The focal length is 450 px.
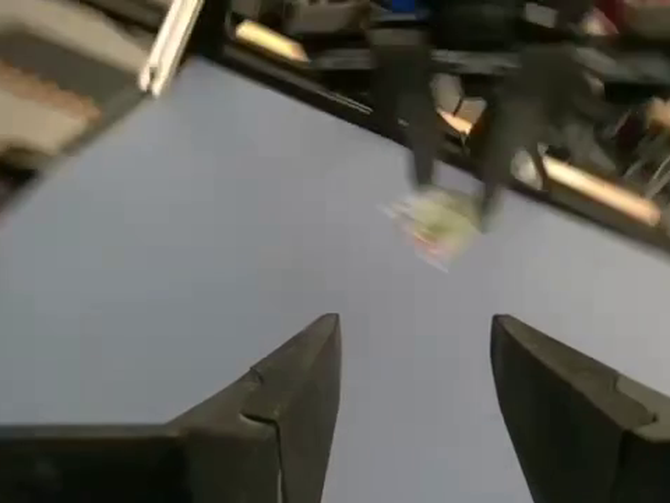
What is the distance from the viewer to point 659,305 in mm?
483

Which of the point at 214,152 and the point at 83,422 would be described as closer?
the point at 83,422

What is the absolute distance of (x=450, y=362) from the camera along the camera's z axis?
0.31m

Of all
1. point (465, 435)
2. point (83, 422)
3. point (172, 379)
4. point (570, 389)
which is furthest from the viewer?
point (465, 435)

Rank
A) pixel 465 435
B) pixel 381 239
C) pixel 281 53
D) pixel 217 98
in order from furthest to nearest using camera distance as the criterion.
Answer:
pixel 281 53, pixel 217 98, pixel 381 239, pixel 465 435

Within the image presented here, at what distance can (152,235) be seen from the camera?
299mm

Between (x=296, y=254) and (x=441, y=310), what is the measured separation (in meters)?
0.12

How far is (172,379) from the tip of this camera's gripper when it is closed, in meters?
0.17

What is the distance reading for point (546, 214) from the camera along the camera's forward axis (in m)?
0.55

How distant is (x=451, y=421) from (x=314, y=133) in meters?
0.32

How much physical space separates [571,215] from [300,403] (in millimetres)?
598

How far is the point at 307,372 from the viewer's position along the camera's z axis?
77 millimetres

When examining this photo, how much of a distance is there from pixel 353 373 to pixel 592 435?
21.8cm

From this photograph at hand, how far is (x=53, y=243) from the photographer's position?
0.27 meters

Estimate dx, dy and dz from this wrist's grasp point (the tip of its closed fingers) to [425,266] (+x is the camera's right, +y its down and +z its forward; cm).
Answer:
(5.7, -0.7, 27.2)

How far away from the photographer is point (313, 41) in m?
0.23

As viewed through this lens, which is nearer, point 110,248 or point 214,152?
point 110,248

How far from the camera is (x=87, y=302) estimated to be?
24.9 centimetres

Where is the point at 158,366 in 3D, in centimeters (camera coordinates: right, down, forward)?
(-8.8, 5.8, 23.6)

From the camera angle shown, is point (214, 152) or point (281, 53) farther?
point (281, 53)

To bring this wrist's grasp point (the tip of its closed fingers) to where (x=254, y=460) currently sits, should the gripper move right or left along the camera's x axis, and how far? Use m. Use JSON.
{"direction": "left", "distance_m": 0.029}

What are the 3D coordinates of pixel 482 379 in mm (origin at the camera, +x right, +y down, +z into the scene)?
(103, 89, 307)

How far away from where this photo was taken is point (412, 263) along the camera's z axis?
14.84 inches

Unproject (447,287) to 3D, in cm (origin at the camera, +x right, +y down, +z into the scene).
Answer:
(9.4, 3.0, 36.9)

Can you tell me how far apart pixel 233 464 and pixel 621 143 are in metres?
4.43

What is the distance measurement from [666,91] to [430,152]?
110 mm

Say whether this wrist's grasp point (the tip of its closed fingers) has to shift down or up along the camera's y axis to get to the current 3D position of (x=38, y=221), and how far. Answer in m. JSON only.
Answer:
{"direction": "up", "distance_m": 0.036}
